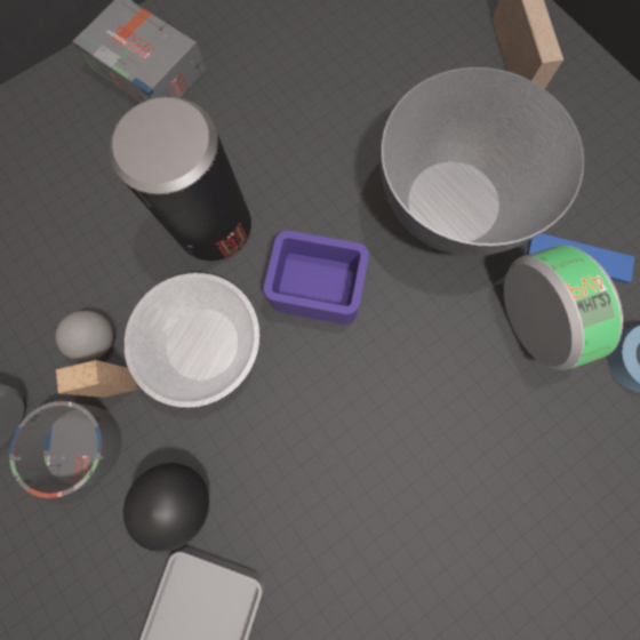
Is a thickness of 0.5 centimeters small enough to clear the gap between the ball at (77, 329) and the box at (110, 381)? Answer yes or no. Yes.
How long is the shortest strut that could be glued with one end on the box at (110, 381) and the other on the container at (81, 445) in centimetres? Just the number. 0.7
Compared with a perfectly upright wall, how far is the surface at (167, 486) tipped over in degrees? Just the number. 51
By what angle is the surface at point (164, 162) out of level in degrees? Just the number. 0
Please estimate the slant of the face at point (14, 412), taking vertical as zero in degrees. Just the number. 0
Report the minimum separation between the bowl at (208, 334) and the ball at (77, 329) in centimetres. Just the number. 2.0
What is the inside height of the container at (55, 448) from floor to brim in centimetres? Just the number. 3.0
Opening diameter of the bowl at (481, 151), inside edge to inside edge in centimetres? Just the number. 13.7
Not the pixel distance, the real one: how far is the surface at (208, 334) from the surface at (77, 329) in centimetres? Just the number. 9.4
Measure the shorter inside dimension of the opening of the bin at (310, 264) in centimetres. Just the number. 4.5
